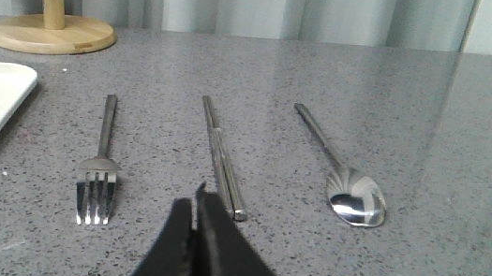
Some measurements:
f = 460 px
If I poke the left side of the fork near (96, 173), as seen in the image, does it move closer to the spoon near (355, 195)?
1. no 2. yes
2. yes
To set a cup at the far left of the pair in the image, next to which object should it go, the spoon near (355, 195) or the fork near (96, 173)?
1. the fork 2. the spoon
1. the fork
